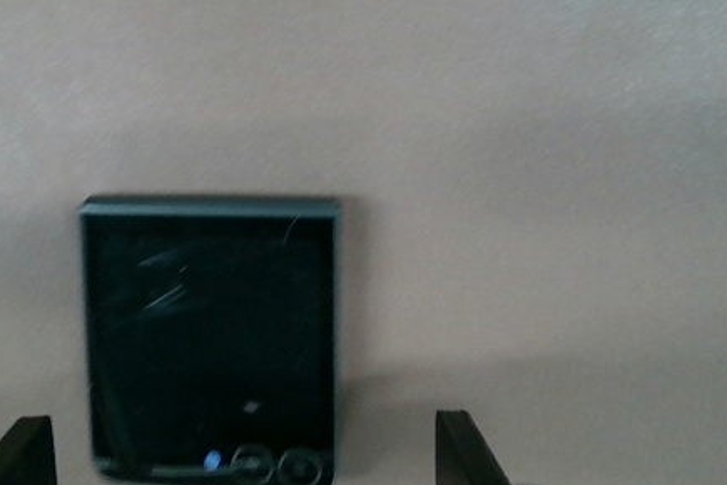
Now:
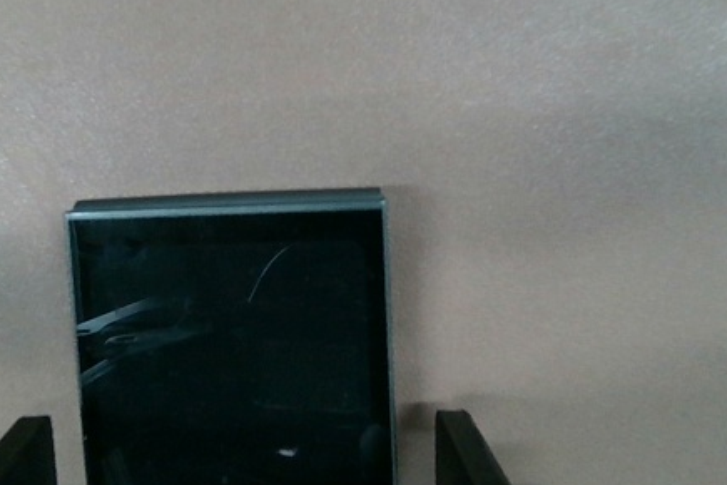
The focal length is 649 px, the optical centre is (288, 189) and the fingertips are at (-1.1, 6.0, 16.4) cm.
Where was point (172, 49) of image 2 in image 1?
[171, 72]
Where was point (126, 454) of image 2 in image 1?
[122, 404]
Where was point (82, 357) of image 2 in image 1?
[89, 324]
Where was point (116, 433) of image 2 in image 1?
[115, 387]
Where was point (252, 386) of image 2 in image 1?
[225, 353]
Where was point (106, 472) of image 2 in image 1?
[105, 422]
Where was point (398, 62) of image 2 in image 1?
[358, 93]
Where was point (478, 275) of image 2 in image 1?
[416, 270]
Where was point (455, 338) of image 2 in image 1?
[395, 319]
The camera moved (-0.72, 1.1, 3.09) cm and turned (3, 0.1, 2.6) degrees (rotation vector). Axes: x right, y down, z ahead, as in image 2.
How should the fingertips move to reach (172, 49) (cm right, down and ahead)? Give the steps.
In image 1: (171, 72)
Lens distortion: small
Without the rotation = (171, 72) rotated by (-3, -0.1, -2.6) degrees = (166, 112)
Shift in y = 112 − 49 = 63 px
Pixels from centre = 112 − 189 = -77 px
Depth = (focal length × move down − pixels from centre × move ahead) / shift = (649 × 1.1 − (-77) × 3.09) / 63 = (713.9 − (-237.93)) / 63 = 951.83 / 63 = 15.1 cm
Right of the camera = (x − centre x) × depth / focal length = (172 − 288) × 15.1 / 649 = -2.7 cm
Down from the camera = (y − centre y) × depth / focal length = (49 − 189) × 15.1 / 649 = -3.3 cm
Offset = (right, down, depth) − fingertips = (-2.7, -3.3, 15.1) − (-1.1, 6.0, 16.4) = (-1.6, -9.3, -1.3) cm
Between the fingers? no
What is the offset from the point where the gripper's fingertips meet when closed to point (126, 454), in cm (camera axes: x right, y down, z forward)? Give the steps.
In image 1: (122, 404)
Lens distortion: small
Without the rotation = (122, 404) rotated by (-3, -0.1, -2.6) degrees = (128, 450)
Shift in y = 450 − 454 = -4 px, too small to triangulate
Depth ≈ 14.5 cm
Right of the camera = (x − centre x) × depth / focal length = (126 − 288) × 14.5 / 649 = -3.6 cm
Down from the camera = (y − centre y) × depth / focal length = (454 − 189) × 14.5 / 649 = 5.9 cm
Offset = (right, down, depth) − fingertips = (-3.6, 5.9, 14.5) − (-1.1, 6.0, 16.4) = (-2.5, -0.1, -1.9) cm
Between the fingers? maybe
